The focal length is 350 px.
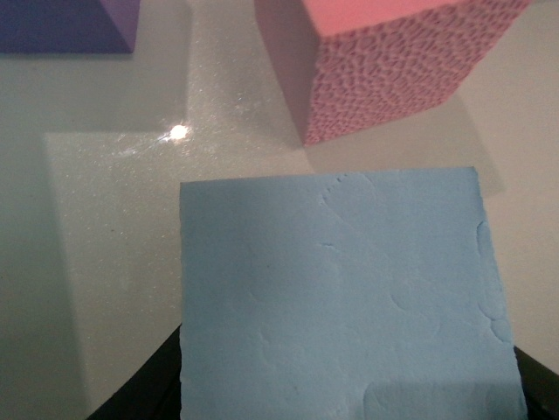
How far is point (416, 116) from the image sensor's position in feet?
0.47

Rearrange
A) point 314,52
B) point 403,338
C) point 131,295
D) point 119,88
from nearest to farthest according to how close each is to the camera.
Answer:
point 403,338, point 314,52, point 131,295, point 119,88

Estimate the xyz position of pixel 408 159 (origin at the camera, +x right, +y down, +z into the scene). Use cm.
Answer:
(5.1, -2.2, 13.8)

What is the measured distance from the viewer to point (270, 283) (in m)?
0.07

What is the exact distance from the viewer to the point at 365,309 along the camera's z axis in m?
0.06

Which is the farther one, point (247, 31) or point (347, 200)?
point (247, 31)

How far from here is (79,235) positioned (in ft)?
0.43

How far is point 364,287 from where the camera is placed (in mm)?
64

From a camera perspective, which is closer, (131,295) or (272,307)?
(272,307)

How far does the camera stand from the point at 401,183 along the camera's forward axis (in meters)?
0.07

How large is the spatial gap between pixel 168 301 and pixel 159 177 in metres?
0.05

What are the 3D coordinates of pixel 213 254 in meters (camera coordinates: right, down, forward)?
(-0.012, 0.007, 0.066)

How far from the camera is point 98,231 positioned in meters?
0.13

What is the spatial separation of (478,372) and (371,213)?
3.4 centimetres

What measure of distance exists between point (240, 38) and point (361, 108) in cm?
7.0

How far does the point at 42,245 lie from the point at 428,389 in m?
0.14

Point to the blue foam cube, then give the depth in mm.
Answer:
(340, 297), 64 mm

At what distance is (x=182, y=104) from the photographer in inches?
5.68
